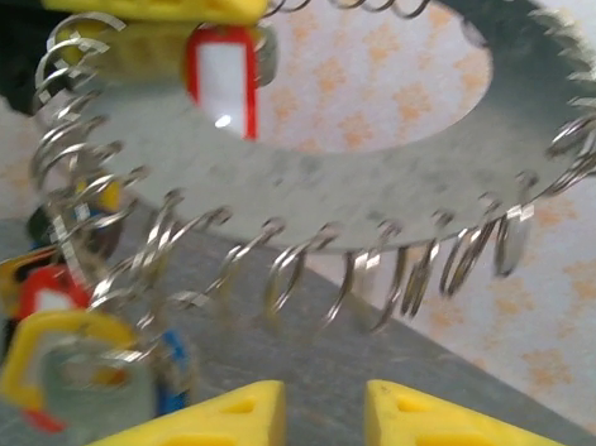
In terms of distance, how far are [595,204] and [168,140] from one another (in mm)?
553

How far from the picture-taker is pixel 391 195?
103 mm

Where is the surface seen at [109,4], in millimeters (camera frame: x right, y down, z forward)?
(-55, -64, 146)

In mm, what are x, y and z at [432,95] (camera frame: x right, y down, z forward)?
(176, -168, 637)

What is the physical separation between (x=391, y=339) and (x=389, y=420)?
585mm

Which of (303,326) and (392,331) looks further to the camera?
(392,331)

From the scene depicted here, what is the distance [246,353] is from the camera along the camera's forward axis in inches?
21.34

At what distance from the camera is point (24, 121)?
73.5 centimetres

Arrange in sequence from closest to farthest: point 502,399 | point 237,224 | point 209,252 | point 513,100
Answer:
point 237,224, point 513,100, point 502,399, point 209,252

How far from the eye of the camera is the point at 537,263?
57.9cm

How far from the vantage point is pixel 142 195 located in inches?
4.22

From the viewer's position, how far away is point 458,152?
0.361 ft

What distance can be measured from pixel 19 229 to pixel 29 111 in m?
0.56

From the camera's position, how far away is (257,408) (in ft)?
0.26

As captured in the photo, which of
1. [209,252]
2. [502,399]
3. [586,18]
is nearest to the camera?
[586,18]

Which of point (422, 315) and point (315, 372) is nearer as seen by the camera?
point (315, 372)

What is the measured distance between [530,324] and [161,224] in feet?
1.95

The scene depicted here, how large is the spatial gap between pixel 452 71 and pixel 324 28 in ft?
0.70

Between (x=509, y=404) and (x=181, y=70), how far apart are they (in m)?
0.57

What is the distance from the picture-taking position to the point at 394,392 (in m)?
0.08

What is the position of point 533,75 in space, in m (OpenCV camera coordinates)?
(0.063, -0.039, 0.127)

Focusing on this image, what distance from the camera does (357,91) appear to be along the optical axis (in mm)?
706

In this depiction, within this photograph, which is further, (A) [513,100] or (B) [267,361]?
(B) [267,361]
